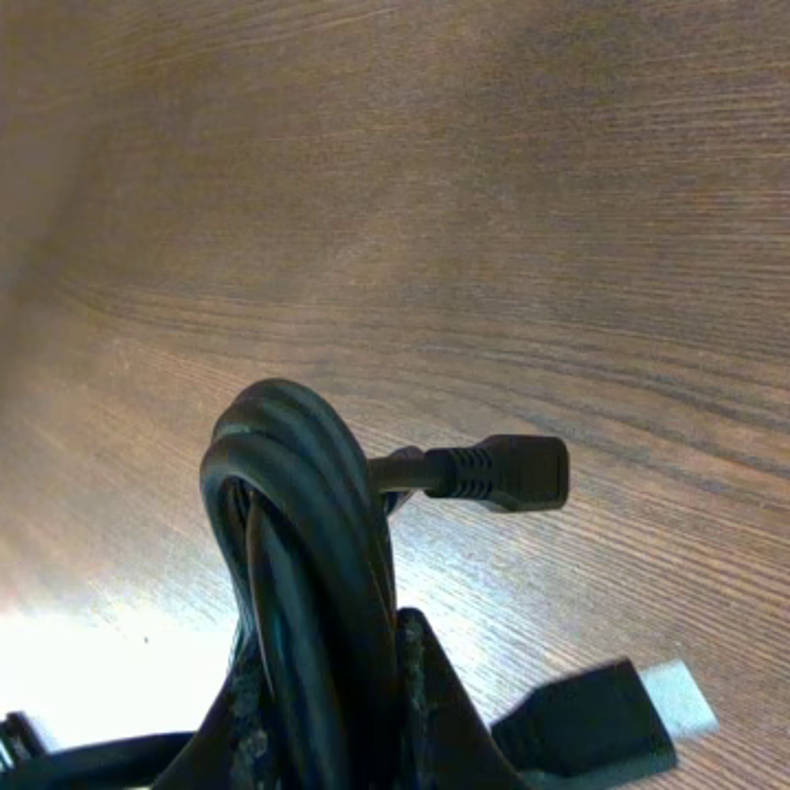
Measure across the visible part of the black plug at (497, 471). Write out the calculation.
True size ≈ 1.6 cm
Edges: (497, 435), (497, 505)
Apparent size = 505 - 435 = 70 px
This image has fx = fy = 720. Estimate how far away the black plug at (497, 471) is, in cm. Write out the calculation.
Depth = focal length · true size / apparent size = 720 · 1.6 / 70 = 16.5 cm
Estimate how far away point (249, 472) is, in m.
0.092
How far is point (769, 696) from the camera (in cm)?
18.3
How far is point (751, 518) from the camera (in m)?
0.190
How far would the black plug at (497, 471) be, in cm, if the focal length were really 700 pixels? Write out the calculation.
Depth = focal length · true size / apparent size = 700 · 1.6 / 70 = 16.0 cm
